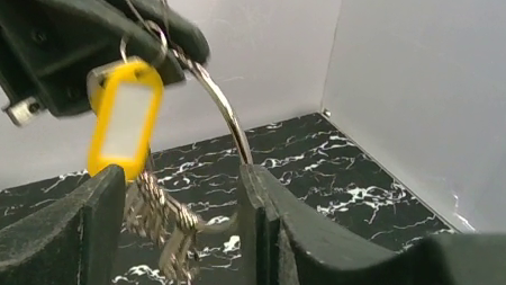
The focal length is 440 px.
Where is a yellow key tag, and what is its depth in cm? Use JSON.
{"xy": [126, 108], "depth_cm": 16.0}
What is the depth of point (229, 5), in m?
0.791
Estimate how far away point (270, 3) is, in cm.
82.4
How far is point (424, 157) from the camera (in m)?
0.789
